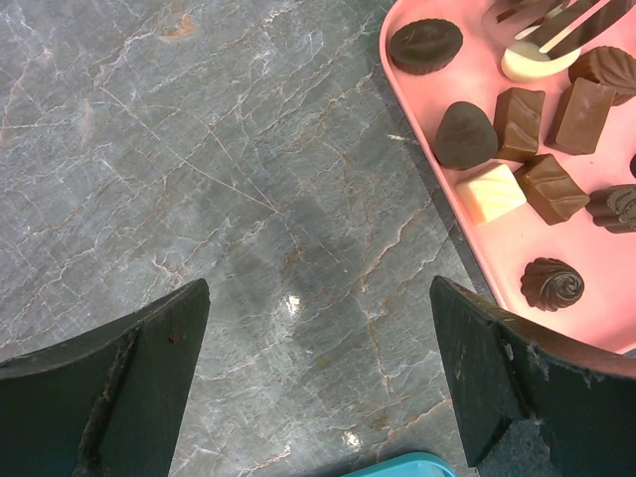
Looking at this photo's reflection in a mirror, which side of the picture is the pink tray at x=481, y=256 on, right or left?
left
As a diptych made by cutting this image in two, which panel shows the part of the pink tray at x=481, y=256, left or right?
right
